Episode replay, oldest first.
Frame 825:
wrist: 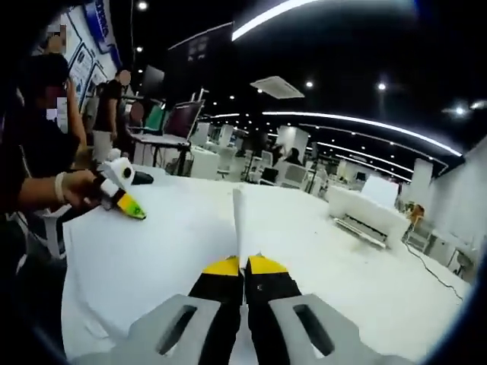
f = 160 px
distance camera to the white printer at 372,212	502 millimeters
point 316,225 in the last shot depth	525 millimeters
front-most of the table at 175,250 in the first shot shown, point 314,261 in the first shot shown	the table at 175,250 in the first shot shown
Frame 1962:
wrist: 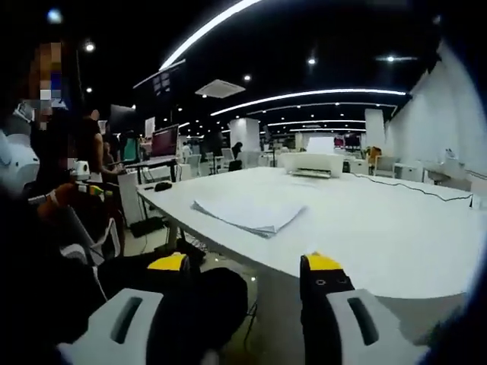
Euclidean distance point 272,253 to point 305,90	4653 millimeters
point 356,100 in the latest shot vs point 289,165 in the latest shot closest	point 289,165 in the latest shot
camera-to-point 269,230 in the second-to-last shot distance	413 millimeters
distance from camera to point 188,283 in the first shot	178 millimeters
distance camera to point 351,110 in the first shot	3060 millimeters
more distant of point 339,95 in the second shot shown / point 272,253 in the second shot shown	point 339,95 in the second shot shown
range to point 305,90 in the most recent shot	3647 millimeters
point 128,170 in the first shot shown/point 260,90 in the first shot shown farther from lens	point 260,90 in the first shot shown
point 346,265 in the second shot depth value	181 millimeters
